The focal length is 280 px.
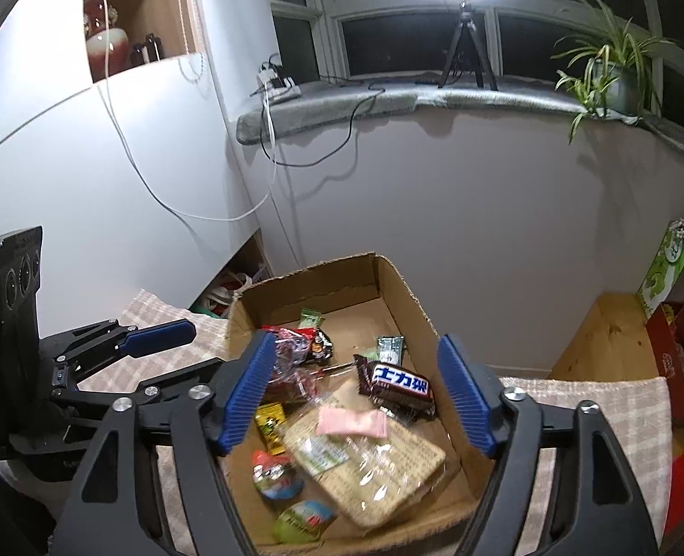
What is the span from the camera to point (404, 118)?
46.0 cm

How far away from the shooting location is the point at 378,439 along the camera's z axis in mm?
178

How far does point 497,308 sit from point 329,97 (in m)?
0.65

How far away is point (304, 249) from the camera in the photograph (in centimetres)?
78.1

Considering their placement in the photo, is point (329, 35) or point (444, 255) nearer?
point (444, 255)

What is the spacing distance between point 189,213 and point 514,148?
0.68 meters

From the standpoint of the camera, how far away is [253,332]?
1.033 ft

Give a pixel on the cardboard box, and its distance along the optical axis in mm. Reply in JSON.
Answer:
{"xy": [398, 294], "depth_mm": 275}

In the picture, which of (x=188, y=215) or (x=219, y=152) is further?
(x=219, y=152)

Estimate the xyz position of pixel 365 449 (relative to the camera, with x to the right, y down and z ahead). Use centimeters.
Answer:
(1.5, 12.2, 17.4)

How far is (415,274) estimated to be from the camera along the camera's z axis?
2.283ft

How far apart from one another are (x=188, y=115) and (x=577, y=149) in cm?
79.9

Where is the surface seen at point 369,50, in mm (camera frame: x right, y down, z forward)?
(111, -1008, 958)

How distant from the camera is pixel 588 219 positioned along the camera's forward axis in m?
0.42

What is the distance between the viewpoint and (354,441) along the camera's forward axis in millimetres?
180

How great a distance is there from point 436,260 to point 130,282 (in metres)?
0.67

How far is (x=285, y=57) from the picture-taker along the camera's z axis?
802 millimetres

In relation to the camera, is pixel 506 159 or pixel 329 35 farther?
pixel 329 35
